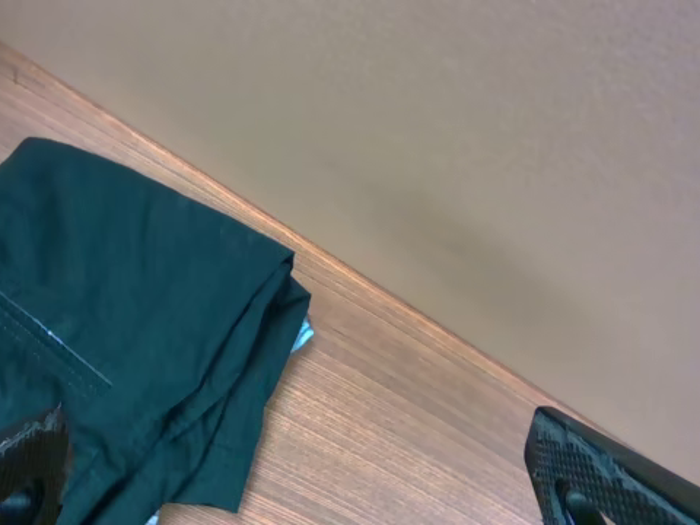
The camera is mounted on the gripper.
Check whether the shorts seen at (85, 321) sits less than 14 cm away from the jaw tips.
No.
